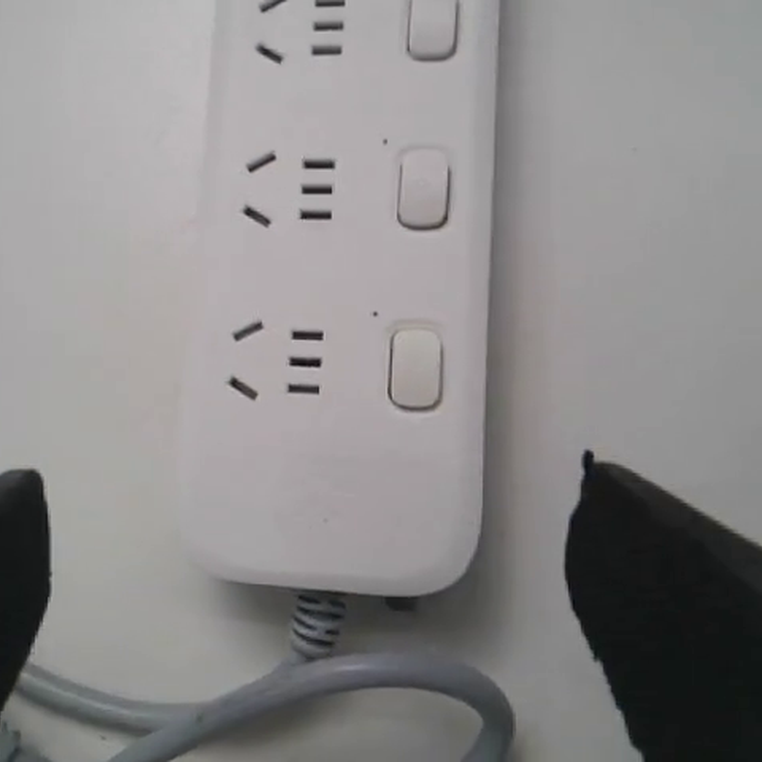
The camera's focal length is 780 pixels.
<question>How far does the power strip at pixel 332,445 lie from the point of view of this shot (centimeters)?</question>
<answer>Around 17.5 cm.</answer>
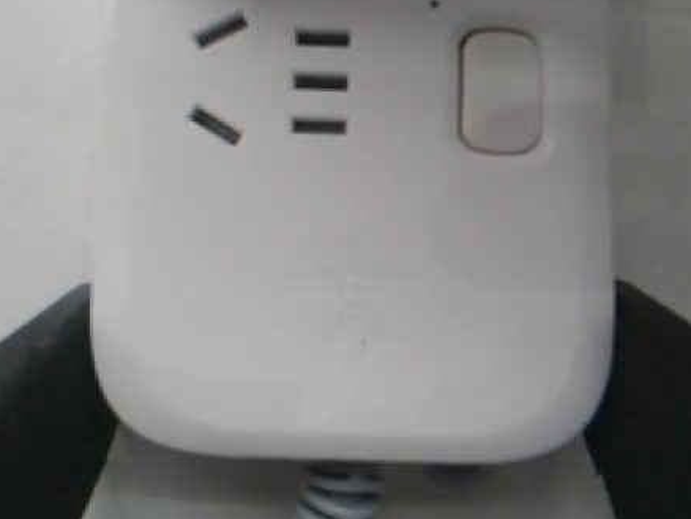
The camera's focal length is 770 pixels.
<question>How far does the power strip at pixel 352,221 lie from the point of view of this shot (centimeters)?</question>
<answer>Around 10.4 cm.</answer>
